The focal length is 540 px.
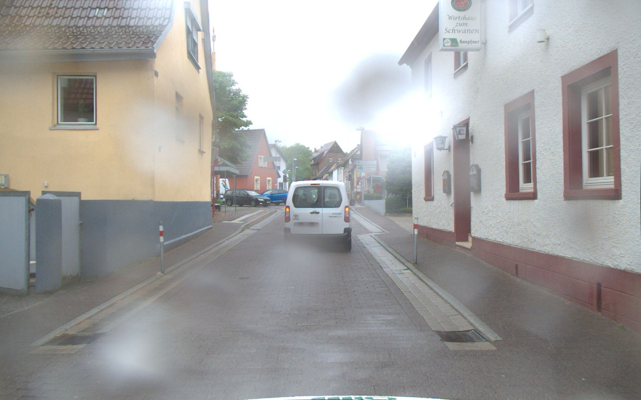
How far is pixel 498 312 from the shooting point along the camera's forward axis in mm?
6751

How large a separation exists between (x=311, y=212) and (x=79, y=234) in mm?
5581

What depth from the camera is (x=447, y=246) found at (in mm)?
13628

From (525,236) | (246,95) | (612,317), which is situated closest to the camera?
(612,317)

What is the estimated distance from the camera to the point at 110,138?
12322 millimetres

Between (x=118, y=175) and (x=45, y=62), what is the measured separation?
9.33 feet

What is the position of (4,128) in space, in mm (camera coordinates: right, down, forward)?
(-7300, -1483, 12237)

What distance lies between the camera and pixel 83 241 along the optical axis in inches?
383

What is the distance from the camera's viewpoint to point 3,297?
8.55m

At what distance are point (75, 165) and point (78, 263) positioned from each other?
11.4ft

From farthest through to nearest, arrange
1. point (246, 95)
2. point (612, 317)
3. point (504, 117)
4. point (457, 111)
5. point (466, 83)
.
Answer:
point (246, 95)
point (457, 111)
point (466, 83)
point (504, 117)
point (612, 317)

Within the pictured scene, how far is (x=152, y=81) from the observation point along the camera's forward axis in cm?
1235

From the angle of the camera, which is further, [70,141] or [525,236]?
[70,141]

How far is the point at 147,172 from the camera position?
1241 cm

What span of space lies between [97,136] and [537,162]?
9.41m

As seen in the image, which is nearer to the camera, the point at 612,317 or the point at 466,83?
the point at 612,317

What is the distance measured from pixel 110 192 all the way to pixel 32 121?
2.31m

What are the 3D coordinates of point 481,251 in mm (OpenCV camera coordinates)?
(3225, 1089, 11164)

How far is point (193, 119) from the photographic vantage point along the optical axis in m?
16.7

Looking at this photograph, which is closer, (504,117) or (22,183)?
(504,117)

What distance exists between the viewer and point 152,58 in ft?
39.5

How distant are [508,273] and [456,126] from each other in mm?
4781

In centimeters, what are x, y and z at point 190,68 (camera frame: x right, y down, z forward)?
(-403, -363, 1601)
